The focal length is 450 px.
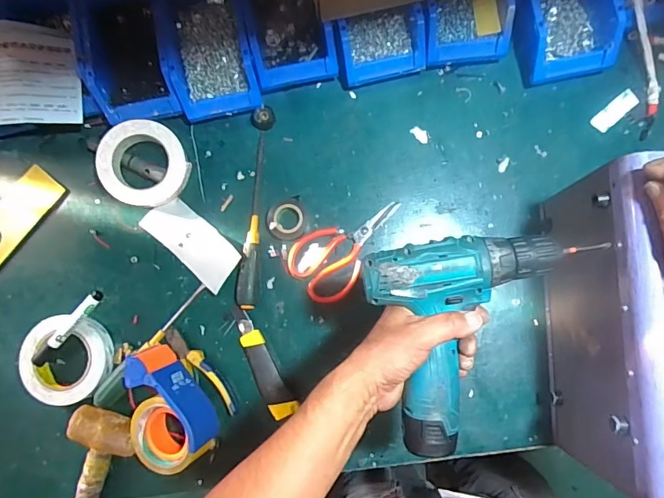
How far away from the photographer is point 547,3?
649mm

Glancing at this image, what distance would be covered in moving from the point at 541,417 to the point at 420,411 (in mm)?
289

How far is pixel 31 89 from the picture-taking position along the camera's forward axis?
0.650 metres

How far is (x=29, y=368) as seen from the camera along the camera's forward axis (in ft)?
2.058

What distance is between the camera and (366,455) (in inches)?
24.21

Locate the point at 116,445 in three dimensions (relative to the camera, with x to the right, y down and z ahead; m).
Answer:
(-0.277, 0.253, 0.582)

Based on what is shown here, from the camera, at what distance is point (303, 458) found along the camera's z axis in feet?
1.206

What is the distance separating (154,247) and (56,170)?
0.211m

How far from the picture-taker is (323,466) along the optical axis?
375mm

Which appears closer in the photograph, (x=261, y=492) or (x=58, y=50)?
(x=261, y=492)

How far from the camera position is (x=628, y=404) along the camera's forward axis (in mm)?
421

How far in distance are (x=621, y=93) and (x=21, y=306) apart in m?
0.918

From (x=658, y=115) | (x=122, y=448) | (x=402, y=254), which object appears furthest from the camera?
(x=658, y=115)

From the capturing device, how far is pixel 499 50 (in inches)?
25.00

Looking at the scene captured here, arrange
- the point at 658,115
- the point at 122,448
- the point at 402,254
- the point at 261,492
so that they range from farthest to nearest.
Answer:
the point at 658,115 → the point at 122,448 → the point at 402,254 → the point at 261,492

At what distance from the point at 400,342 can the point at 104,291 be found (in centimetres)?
46.9

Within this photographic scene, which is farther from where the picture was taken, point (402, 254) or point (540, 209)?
point (540, 209)

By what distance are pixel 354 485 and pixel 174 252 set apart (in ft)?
1.392

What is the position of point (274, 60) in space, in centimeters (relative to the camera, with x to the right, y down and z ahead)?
(-8.5, -28.1, 67.1)

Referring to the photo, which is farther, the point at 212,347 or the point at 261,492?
the point at 212,347

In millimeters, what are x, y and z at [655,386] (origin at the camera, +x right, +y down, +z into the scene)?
(282, 120, 393)

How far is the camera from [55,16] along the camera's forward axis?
68.4 cm

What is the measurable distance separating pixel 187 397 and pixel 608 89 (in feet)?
2.371
